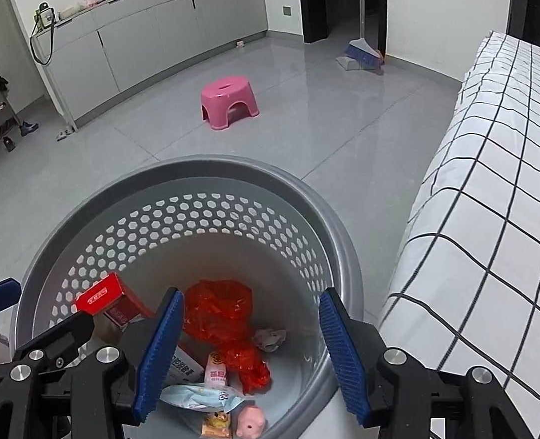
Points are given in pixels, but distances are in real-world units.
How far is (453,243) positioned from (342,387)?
0.381ft

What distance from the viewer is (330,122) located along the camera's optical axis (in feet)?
5.116

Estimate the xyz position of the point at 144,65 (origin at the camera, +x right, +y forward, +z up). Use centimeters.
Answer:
(-96.0, 203.5, 120.5)

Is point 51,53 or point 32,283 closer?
point 32,283

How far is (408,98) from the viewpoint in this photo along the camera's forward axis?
1701mm

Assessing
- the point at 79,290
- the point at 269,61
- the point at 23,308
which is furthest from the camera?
the point at 269,61

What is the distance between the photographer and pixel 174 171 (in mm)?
274

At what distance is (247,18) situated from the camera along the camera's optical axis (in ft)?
8.055

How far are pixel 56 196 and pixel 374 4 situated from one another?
286.7cm

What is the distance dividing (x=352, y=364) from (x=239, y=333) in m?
0.287

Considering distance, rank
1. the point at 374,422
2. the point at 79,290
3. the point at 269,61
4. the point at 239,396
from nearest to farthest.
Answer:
the point at 374,422 < the point at 79,290 < the point at 239,396 < the point at 269,61

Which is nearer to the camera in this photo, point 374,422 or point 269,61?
point 374,422

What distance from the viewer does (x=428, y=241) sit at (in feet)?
0.528

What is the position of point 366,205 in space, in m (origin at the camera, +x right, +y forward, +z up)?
(0.381, 1.169, 0.055)

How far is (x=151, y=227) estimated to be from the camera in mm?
302

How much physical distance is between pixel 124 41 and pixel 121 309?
2282 mm

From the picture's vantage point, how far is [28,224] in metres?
1.297

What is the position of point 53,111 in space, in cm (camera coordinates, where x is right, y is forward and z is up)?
(-205.3, 228.3, 105.6)

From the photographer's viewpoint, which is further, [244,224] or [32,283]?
[244,224]

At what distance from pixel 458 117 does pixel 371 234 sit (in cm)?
82.2

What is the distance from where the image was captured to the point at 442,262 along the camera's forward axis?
0.485ft

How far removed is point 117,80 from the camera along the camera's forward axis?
1941 millimetres

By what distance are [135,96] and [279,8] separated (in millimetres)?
1597
